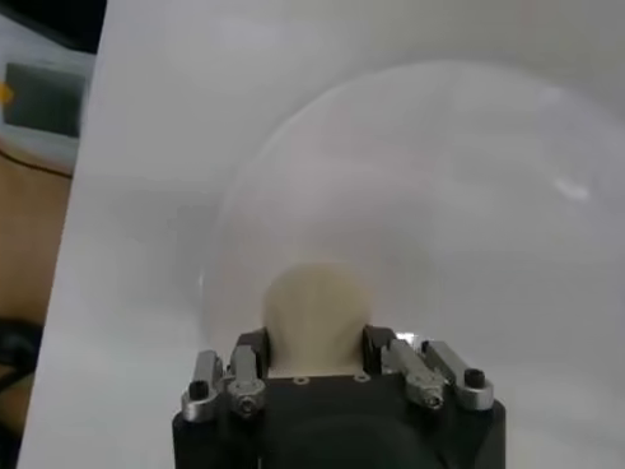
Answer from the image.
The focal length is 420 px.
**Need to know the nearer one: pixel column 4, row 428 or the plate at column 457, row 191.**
plate at column 457, row 191

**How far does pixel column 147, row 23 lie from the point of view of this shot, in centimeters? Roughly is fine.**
29

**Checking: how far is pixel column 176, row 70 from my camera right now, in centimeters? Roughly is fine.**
29

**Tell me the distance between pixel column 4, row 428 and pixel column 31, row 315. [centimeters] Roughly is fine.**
28

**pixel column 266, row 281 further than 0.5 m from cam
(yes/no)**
No

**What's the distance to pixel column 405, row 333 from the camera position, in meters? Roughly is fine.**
0.29

